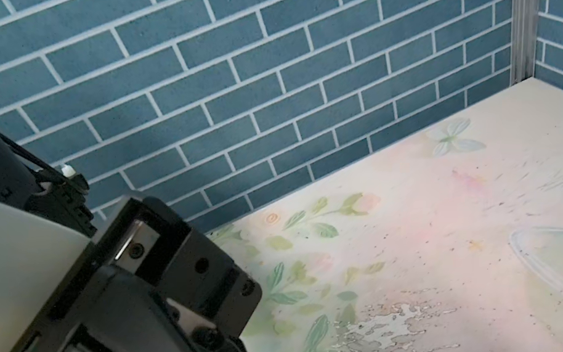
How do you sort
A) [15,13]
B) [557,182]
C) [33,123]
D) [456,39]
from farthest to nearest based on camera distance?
[456,39] → [33,123] → [15,13] → [557,182]

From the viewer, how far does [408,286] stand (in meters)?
0.489

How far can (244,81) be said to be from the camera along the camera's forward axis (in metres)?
0.707

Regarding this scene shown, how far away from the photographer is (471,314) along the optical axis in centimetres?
42.4

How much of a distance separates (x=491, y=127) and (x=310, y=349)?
480 millimetres

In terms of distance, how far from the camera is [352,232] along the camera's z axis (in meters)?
0.604

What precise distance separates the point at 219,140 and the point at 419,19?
38.7 cm

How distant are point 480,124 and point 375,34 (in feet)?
0.746

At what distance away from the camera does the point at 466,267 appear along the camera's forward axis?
0.479 metres

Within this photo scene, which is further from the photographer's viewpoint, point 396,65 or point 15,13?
point 396,65

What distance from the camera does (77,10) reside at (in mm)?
624

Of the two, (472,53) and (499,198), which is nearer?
(499,198)

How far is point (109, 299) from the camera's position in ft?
0.446

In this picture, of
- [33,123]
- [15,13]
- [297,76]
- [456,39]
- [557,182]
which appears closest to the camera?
[557,182]

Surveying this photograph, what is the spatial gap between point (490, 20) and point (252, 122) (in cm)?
46.7

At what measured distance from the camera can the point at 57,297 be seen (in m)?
0.147

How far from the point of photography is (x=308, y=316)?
0.509 m

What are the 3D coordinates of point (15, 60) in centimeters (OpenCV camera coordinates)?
(-32.2, -12.2, 63.0)

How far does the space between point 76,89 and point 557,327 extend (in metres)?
0.668

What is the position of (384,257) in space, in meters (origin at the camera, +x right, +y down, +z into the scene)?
(0.142, 0.104, 0.541)

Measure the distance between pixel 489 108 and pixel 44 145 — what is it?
27.99 inches

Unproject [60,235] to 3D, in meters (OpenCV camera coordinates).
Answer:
(-0.069, 0.020, 0.146)

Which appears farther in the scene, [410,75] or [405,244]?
[410,75]
